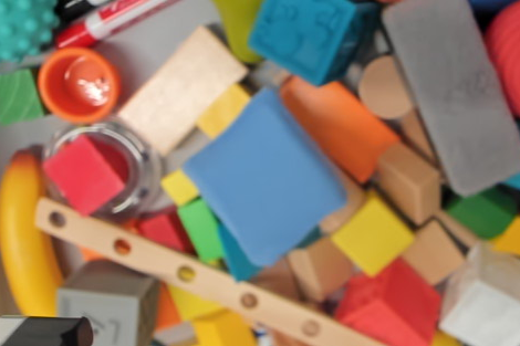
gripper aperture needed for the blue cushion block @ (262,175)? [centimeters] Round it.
Edge to edge, the blue cushion block @ (262,175) spans 8 cm.
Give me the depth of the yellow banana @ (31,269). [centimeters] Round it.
In this image, the depth of the yellow banana @ (31,269) is roughly 42 cm.
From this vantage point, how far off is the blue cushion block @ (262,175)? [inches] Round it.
The depth of the blue cushion block @ (262,175) is 14 in.
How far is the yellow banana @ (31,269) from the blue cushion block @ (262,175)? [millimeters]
The vector from the yellow banana @ (31,269) to the blue cushion block @ (262,175) has a length of 204 mm.
